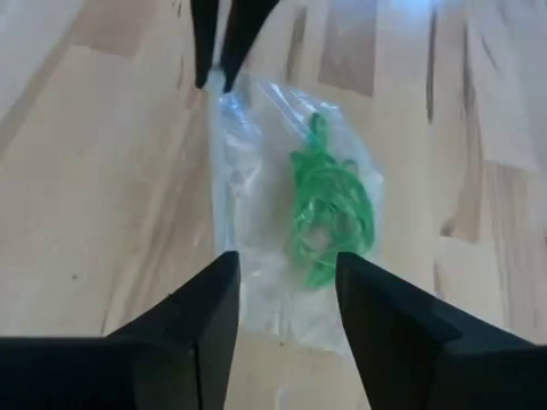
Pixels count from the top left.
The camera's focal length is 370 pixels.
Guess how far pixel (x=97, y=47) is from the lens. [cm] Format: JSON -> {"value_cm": 24.9}
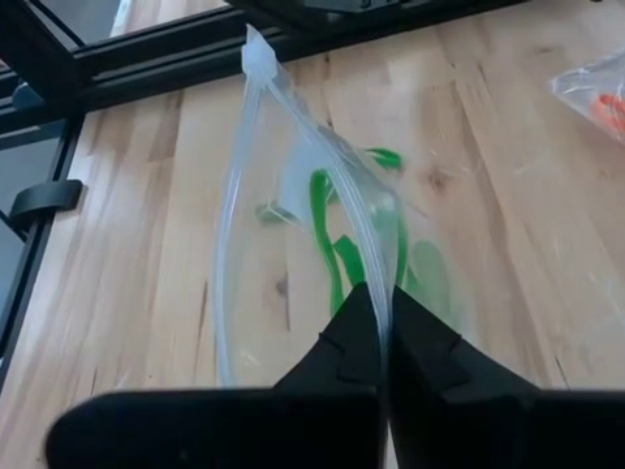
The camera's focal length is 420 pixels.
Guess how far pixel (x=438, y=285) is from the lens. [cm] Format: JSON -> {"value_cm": 22.9}
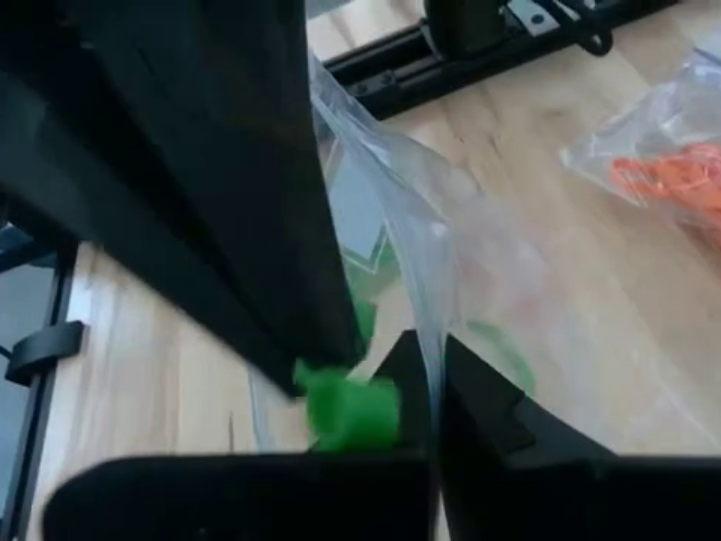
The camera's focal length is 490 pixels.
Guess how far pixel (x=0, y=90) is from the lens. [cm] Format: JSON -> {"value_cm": 6.6}
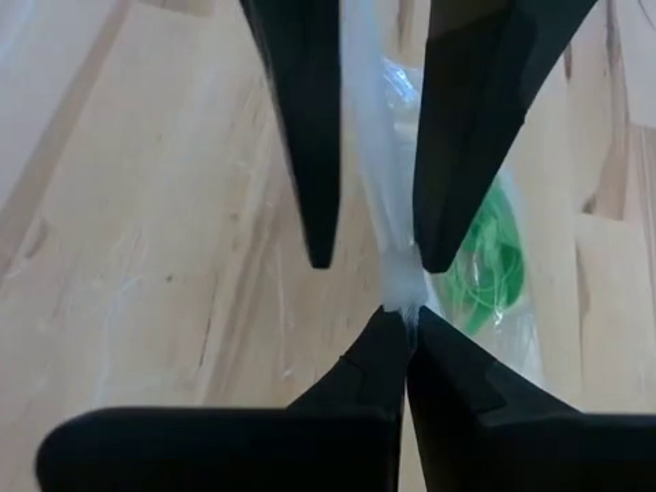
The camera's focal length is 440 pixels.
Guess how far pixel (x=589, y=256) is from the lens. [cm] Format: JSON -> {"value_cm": 22.6}
